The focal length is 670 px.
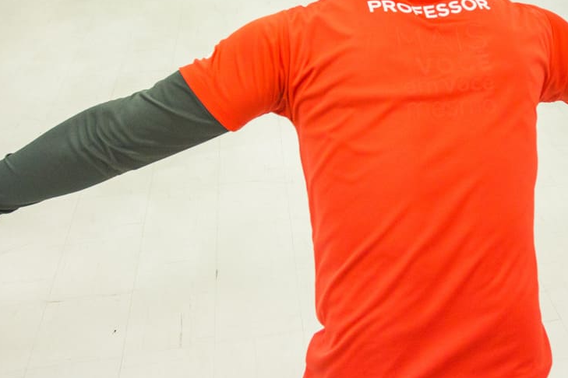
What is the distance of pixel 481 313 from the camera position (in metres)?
0.92

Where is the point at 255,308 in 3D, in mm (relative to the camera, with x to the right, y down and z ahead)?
(-91, 409, 2392)

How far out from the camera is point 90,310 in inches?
96.6

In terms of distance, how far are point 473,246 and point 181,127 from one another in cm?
47

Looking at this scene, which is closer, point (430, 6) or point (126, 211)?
point (430, 6)

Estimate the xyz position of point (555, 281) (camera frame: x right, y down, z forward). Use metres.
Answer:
(0.98, 0.33, 2.39)

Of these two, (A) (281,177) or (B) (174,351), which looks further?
(A) (281,177)

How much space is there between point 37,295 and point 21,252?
0.87 ft

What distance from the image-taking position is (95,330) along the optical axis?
238 cm

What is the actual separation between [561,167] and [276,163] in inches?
51.8

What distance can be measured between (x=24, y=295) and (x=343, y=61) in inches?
77.9

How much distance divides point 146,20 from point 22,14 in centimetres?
94

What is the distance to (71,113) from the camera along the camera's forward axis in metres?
3.61

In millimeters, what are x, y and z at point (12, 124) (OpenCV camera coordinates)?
(-1388, -347, 3553)

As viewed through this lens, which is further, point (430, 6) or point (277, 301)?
point (277, 301)

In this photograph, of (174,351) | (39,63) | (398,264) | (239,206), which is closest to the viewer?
(398,264)

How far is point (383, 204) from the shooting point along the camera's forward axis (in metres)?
0.90

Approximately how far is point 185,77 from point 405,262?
42 centimetres

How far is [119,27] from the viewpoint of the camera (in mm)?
4559

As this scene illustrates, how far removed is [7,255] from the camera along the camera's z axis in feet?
8.89

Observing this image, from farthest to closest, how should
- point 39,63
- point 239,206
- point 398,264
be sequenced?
point 39,63 > point 239,206 > point 398,264

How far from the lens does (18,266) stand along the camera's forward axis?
2657 millimetres

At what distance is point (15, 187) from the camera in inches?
43.4
